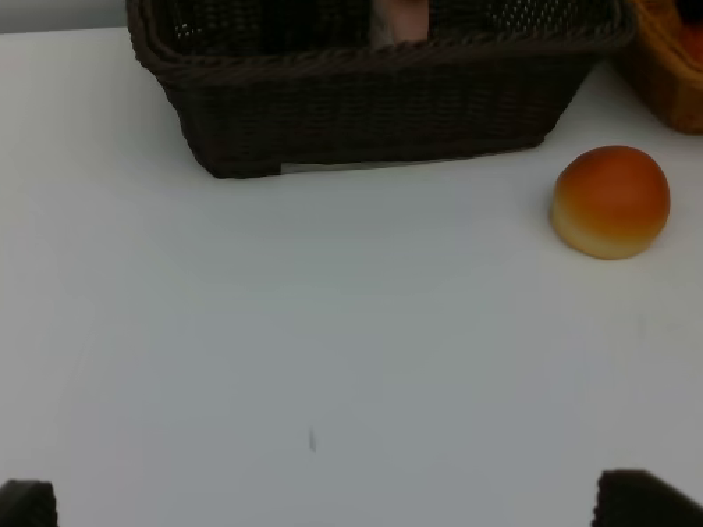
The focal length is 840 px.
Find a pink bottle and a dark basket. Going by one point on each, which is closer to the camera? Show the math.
Pink bottle: at (407, 14), depth ≈ 55.2 cm
Dark basket: at (490, 14), depth ≈ 64.9 cm
Depths: 55.2 < 64.9
Closer: pink bottle
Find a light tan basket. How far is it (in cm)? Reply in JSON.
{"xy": [693, 98], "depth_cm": 54.9}
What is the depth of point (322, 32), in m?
0.637
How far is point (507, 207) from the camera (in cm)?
53.8
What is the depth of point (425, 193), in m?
0.544
